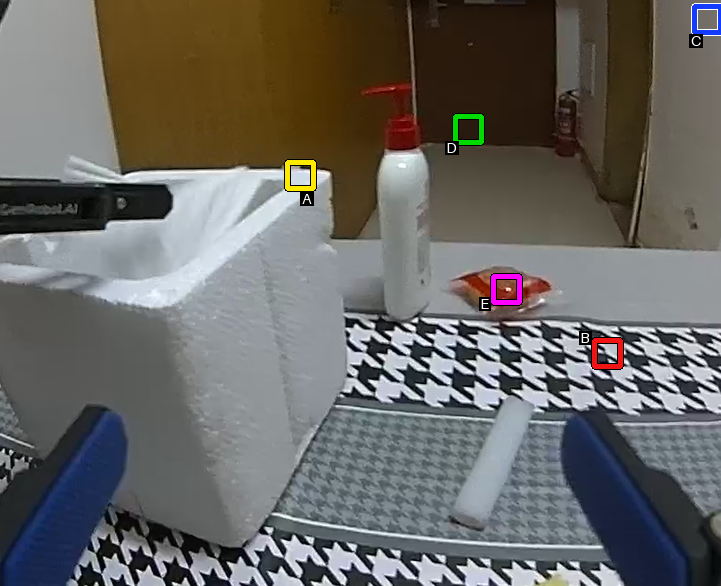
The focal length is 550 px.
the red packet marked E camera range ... 47 cm
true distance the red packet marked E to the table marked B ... 11 cm
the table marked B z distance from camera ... 41 cm
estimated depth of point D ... 378 cm
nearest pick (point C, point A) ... point A
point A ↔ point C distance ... 147 cm
